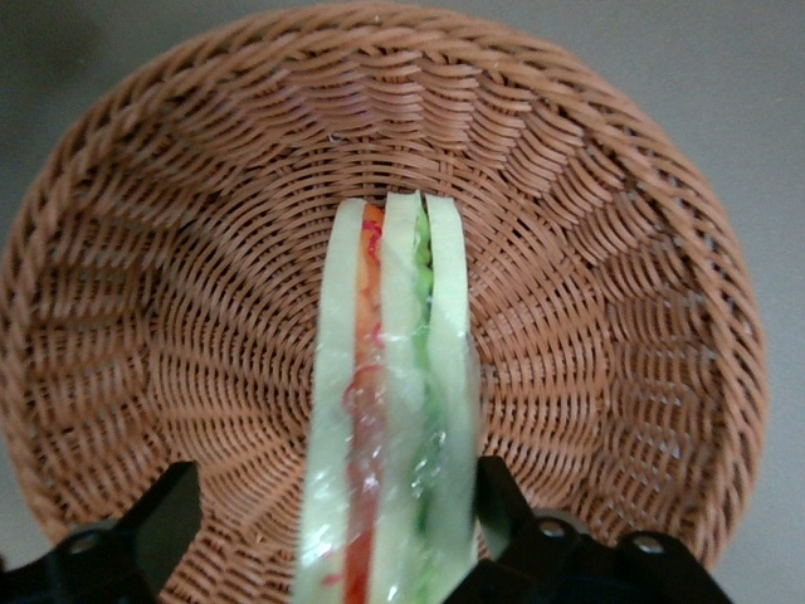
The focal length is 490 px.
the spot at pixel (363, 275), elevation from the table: 5.6 cm
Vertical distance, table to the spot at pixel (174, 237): 1.5 cm
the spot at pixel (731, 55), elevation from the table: 0.0 cm
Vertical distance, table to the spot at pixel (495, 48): 4.9 cm
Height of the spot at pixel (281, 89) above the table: 3.7 cm
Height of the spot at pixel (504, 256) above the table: 1.5 cm
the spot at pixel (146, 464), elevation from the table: 1.9 cm
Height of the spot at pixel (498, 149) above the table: 2.6 cm
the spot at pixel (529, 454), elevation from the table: 1.6 cm
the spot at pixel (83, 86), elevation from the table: 0.0 cm
